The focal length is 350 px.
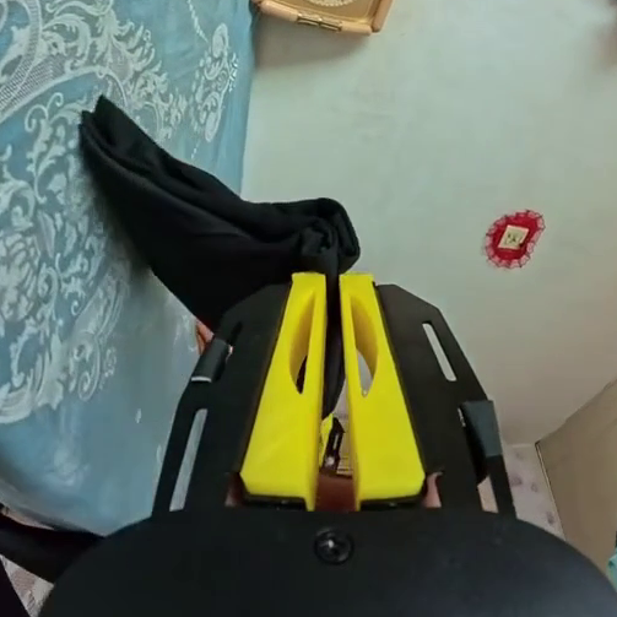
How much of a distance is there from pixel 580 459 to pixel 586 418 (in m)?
0.44

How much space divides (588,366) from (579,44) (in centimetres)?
253.0

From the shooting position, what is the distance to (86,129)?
0.31 metres

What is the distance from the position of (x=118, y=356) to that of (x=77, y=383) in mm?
127

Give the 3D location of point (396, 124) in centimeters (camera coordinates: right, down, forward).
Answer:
(33.3, -70.2, 117.2)

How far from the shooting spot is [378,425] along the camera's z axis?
0.242 feet

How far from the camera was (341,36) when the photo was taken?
37.43 inches

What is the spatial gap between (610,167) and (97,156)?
77.47 inches

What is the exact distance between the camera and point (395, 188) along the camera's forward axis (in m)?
1.36

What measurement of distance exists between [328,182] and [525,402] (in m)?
2.65

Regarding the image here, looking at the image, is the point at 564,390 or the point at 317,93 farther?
the point at 564,390

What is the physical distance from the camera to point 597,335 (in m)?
2.04

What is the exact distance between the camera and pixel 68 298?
0.36 meters

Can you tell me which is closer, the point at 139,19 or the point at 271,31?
the point at 139,19

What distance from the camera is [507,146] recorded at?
3.900 feet

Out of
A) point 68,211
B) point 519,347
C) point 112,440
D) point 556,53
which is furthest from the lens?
point 519,347

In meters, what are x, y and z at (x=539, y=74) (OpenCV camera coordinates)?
(0.894, -0.907, 0.957)

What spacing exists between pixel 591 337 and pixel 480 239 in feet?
5.01

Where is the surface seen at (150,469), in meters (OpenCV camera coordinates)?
(-0.367, 0.372, 0.706)

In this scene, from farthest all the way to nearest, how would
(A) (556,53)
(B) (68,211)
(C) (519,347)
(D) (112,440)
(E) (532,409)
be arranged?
(E) (532,409) > (C) (519,347) > (A) (556,53) > (D) (112,440) > (B) (68,211)

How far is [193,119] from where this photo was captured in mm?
668

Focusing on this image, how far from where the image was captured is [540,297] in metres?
1.78

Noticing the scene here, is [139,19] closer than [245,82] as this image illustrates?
Yes
